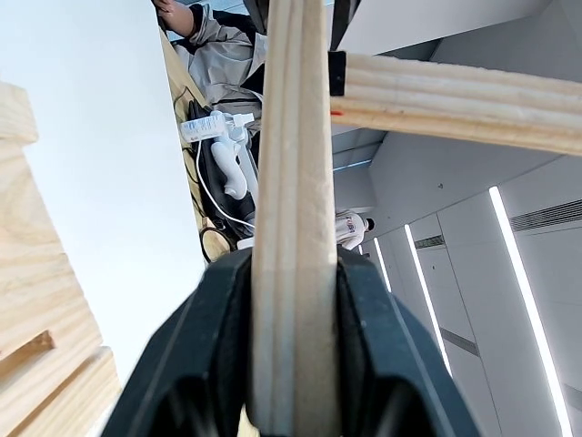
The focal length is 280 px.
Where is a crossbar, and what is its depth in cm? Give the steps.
Pixel: (291, 228)
Edges: (257, 219), (334, 217)
Span in pixels = sqrt((334 - 257)**2 + (219 - 217)**2) = 77 px
Physical span ~ 2.3 cm
Depth = focal length * physical span / span in pixels = 280 * 2.3 / 77 = 8.4 cm
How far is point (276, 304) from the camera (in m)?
0.07
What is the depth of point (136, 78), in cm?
38.3
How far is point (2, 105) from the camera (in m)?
0.16
